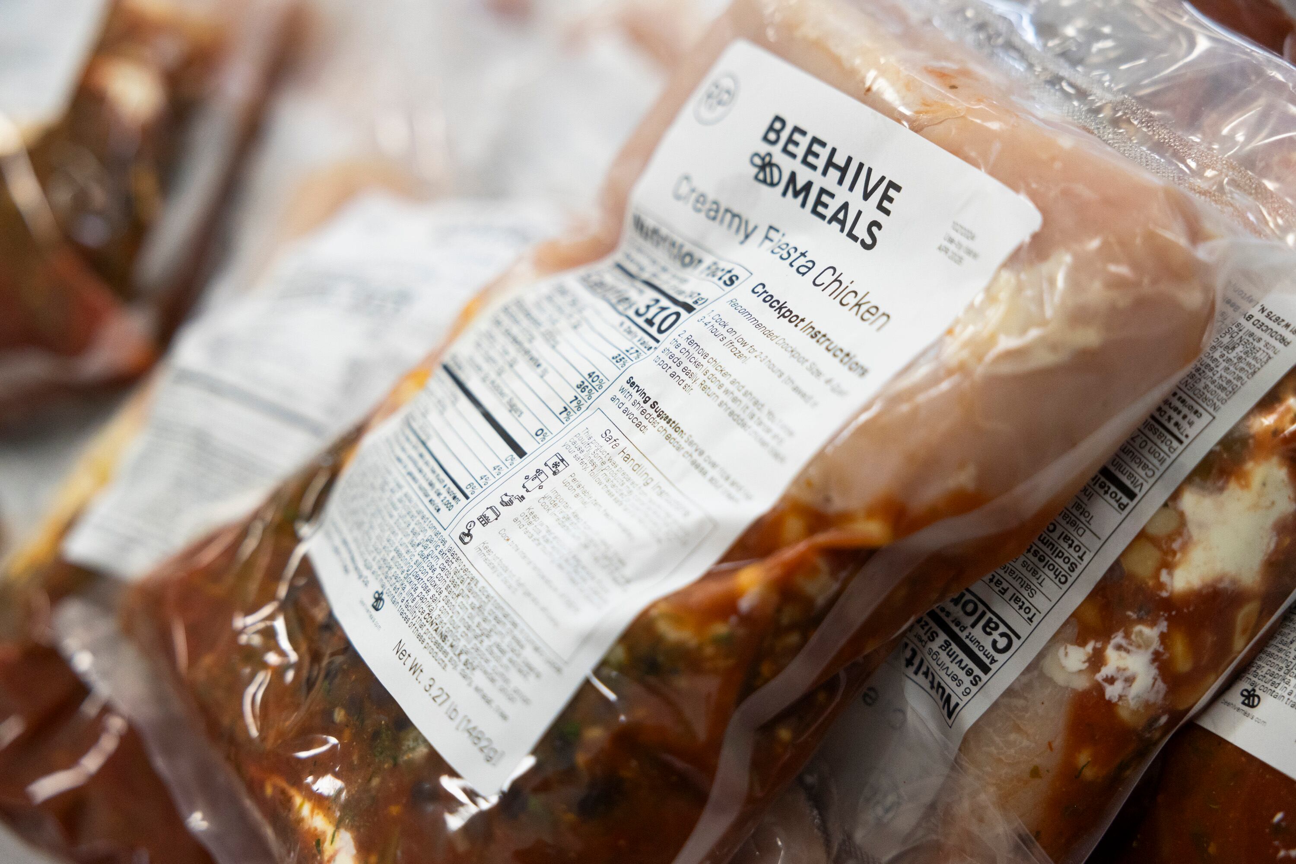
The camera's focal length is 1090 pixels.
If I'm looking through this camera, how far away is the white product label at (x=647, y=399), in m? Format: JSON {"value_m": 0.197}
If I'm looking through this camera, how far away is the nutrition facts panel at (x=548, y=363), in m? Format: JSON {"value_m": 0.213}
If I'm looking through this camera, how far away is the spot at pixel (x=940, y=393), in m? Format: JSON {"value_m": 0.181}
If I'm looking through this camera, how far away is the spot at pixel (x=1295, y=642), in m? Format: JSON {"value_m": 0.202}
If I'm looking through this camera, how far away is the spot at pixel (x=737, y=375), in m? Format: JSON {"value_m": 0.194}
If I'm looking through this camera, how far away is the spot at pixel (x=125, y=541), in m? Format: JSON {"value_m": 0.292}
